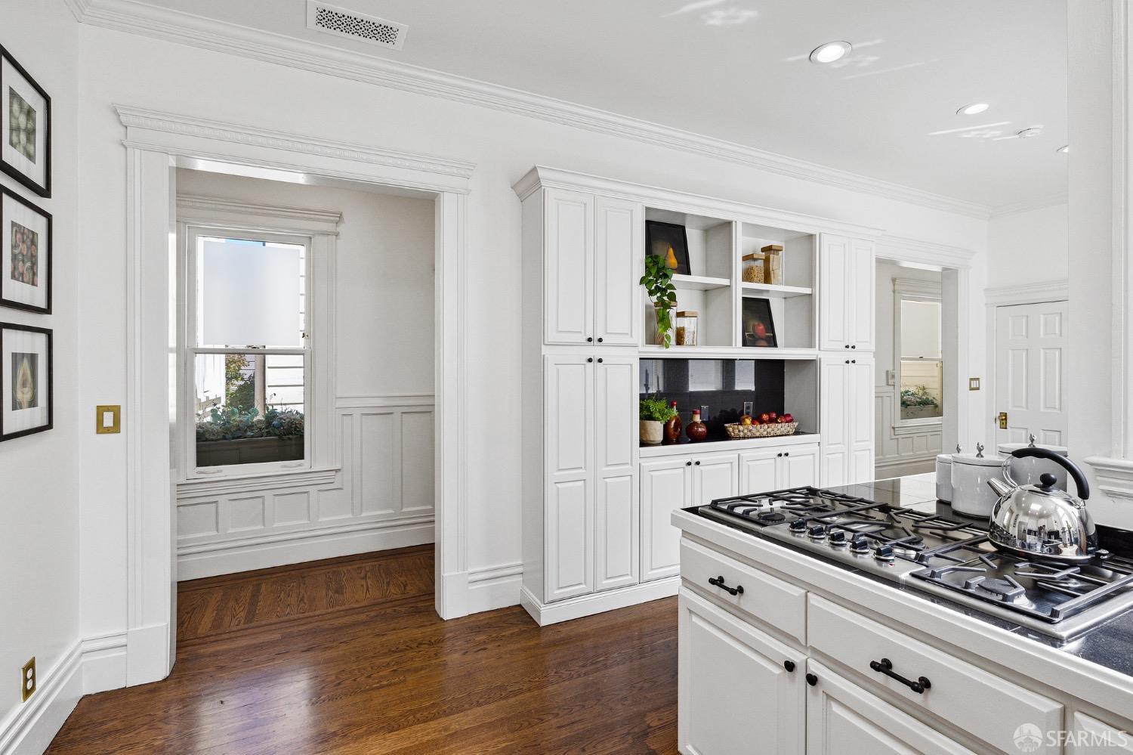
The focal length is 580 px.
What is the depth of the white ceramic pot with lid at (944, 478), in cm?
189.6
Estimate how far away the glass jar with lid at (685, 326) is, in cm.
362.3
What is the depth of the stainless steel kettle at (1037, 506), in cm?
133.7
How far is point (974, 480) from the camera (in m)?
1.732
